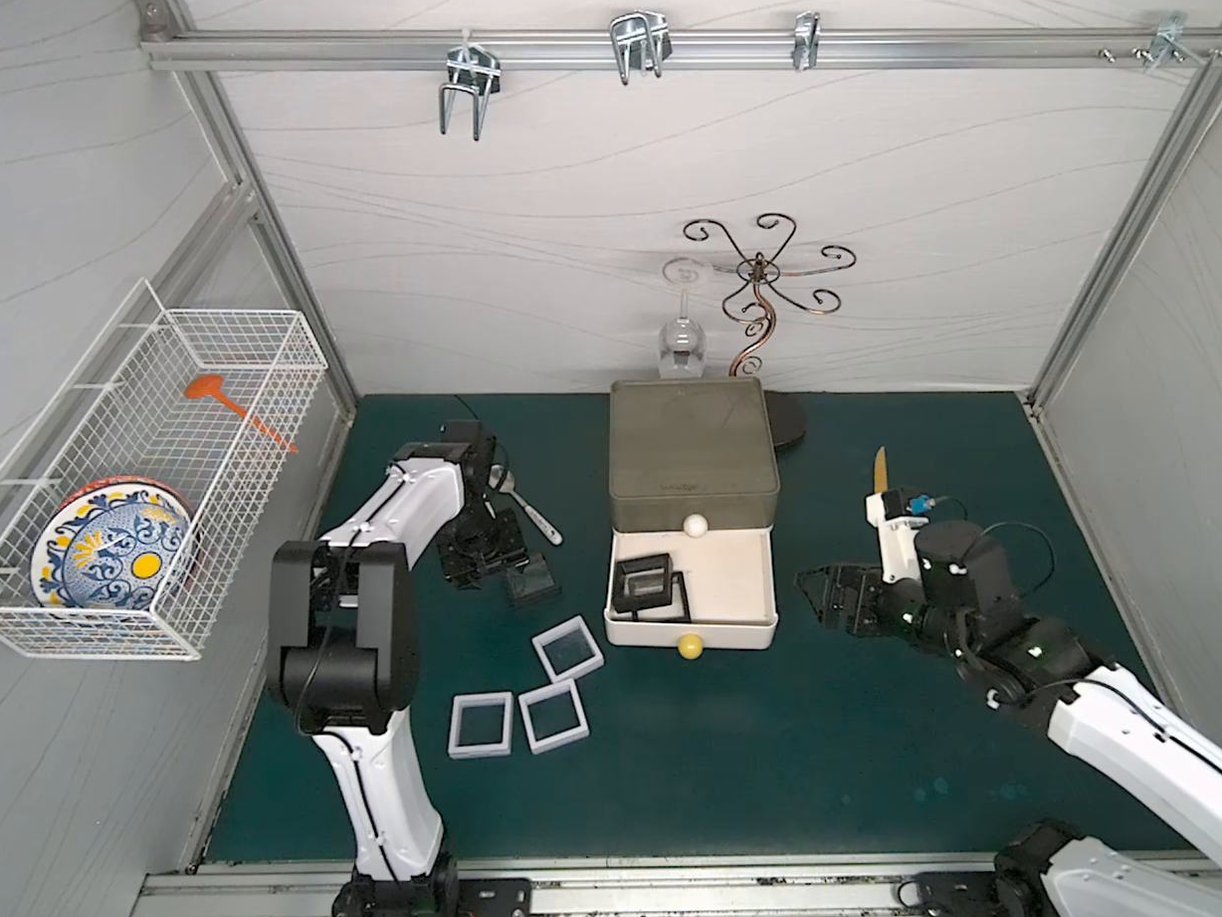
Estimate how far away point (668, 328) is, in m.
0.976
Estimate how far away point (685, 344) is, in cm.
97.9
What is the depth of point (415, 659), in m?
0.569
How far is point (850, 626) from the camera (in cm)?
69.7
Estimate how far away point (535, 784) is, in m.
0.854
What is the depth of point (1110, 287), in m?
1.073
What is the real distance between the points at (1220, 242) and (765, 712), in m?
0.801
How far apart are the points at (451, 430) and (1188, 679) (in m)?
0.982
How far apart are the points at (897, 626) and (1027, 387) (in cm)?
78.0
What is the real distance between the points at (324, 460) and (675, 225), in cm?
69.0
